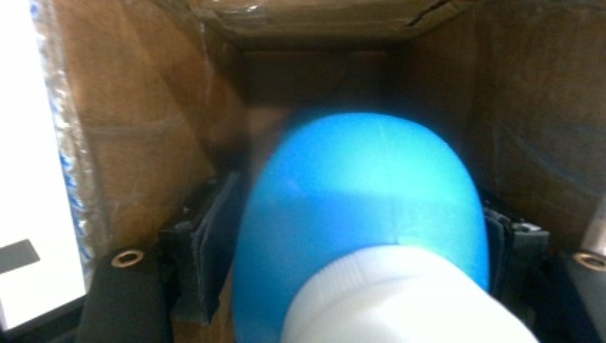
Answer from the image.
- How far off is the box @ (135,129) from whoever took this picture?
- 2.7 in or so.
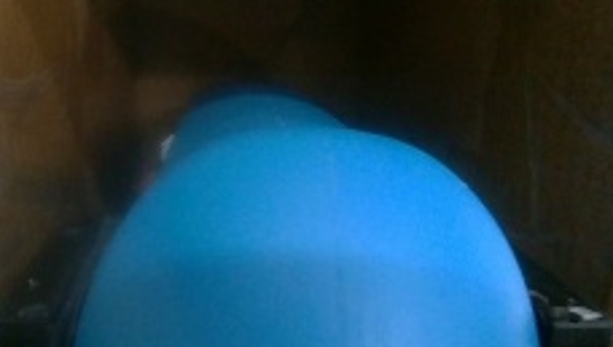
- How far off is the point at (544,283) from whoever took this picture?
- 3.4 in or so.
